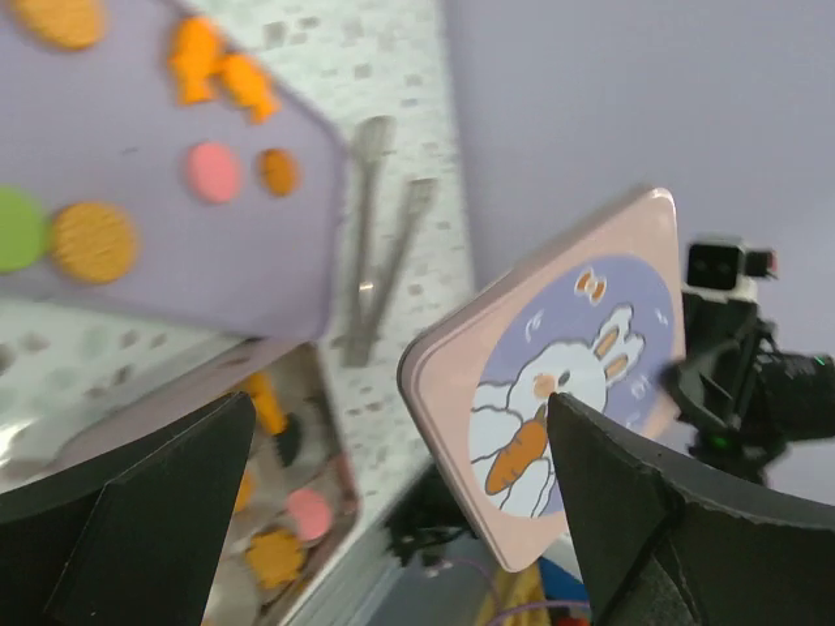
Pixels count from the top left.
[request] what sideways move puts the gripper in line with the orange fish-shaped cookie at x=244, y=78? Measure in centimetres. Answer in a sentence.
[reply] Measured left/right from the fingertips, the orange fish-shaped cookie at x=244, y=78 sits 13.2cm left.
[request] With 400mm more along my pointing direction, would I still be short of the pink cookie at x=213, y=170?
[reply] no
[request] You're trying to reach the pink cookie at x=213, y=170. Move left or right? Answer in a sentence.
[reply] In this image, the pink cookie at x=213, y=170 sits on the gripper's left.
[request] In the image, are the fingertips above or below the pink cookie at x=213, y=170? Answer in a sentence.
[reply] The fingertips appear below the pink cookie at x=213, y=170 in the image.
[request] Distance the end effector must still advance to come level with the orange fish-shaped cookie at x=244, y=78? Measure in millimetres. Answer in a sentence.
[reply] The forward distance from the fingertips along the gripper's pointing direction to the orange fish-shaped cookie at x=244, y=78 is 322mm.
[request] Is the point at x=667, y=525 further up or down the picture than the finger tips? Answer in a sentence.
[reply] The point at x=667, y=525 is further down in the picture.
